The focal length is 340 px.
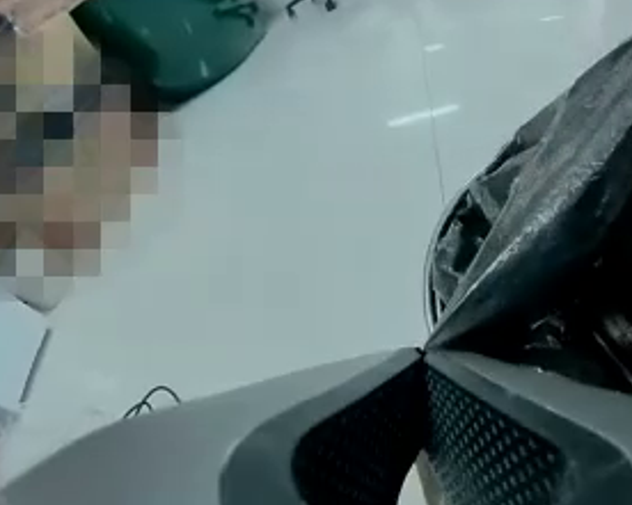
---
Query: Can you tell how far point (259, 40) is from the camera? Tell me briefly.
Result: Around 1971mm.
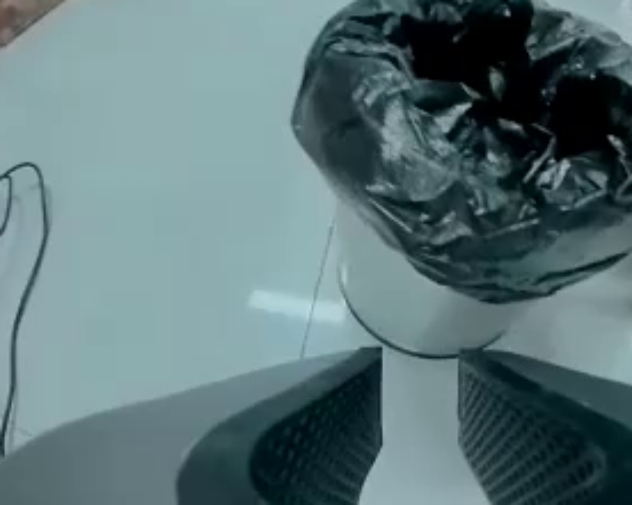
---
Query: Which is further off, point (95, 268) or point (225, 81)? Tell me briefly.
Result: Point (225, 81) is further away.
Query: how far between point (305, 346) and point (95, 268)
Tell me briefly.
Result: The distance is about 315mm.
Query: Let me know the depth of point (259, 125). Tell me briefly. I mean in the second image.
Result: The camera is 587mm from point (259, 125).
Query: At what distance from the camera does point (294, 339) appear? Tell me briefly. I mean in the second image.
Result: Estimated at 415mm.
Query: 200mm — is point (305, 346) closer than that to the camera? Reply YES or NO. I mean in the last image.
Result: NO
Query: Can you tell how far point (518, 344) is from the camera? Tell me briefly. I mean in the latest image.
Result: Estimated at 377mm.
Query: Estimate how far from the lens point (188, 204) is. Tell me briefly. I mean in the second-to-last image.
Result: 1082mm or so.
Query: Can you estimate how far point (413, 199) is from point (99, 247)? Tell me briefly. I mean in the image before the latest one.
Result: Estimated: 1131mm.
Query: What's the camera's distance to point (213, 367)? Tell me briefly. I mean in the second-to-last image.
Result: Its depth is about 672mm.
